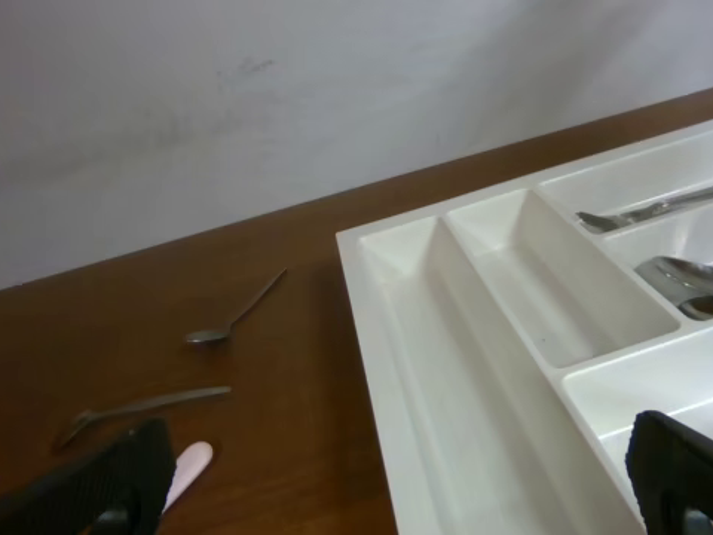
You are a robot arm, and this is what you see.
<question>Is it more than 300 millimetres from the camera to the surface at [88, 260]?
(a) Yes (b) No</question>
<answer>(a)</answer>
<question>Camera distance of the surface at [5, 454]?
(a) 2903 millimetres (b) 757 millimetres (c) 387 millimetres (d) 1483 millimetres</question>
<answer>(c)</answer>
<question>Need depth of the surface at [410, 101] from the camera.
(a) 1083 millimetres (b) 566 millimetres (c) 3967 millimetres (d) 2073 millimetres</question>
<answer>(b)</answer>
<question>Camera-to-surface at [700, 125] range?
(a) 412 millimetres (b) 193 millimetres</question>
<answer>(a)</answer>
